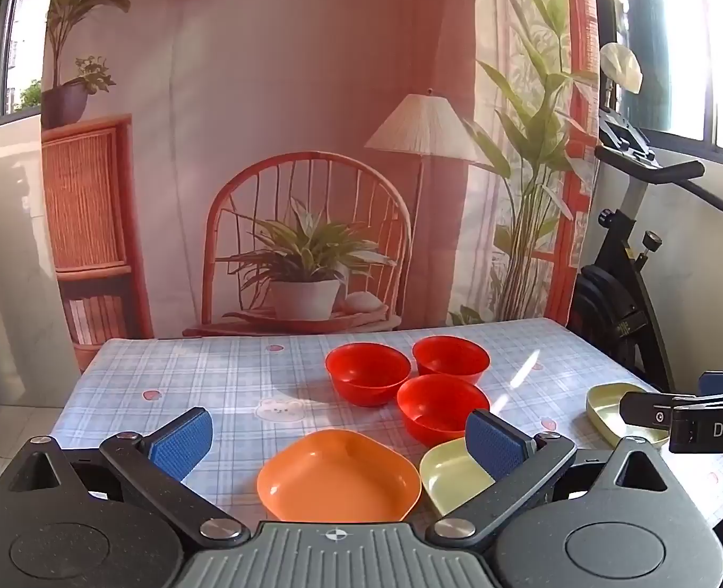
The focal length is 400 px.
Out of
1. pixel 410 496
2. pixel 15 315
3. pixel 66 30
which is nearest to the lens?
pixel 410 496

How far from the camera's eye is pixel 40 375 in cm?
102.9

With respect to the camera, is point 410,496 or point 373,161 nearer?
point 410,496

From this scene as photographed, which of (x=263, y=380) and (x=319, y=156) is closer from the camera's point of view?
(x=263, y=380)

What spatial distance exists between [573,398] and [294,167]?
0.621 m

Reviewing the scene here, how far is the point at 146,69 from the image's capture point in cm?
54.9

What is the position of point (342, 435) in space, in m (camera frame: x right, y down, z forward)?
(-0.020, 0.158, 0.424)

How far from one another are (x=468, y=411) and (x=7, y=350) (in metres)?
1.444

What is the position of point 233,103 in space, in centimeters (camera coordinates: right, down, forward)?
(-22.1, -34.2, 62.2)

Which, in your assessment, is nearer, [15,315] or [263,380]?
[263,380]

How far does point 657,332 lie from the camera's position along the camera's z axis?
809 millimetres

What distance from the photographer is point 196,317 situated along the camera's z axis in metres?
0.758

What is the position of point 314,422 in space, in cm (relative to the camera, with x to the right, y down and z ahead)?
(-5.9, 16.3, 48.8)

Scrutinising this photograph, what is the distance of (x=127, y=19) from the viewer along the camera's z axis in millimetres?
498

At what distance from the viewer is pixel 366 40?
0.631 meters

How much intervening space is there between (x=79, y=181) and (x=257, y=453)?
590 mm

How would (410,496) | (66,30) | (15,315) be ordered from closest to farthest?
(410,496) < (66,30) < (15,315)

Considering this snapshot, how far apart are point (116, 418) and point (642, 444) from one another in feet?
1.824

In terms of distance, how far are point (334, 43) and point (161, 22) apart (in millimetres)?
321

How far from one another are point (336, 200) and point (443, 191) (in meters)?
0.223

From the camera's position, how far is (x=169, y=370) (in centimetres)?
56.5

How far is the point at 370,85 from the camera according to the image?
26.33 inches

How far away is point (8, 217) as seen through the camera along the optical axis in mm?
829
